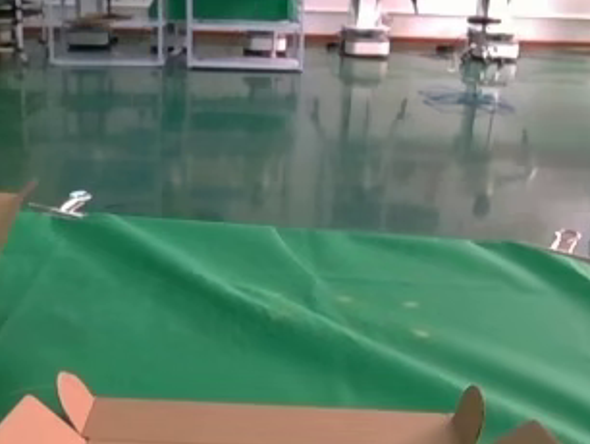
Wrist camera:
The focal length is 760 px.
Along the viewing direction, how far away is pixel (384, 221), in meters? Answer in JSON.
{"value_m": 2.70}
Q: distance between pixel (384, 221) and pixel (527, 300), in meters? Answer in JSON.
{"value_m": 2.03}
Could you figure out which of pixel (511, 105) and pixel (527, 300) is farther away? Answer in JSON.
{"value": "pixel (511, 105)"}
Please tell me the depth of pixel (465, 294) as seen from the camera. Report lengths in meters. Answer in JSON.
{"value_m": 0.68}
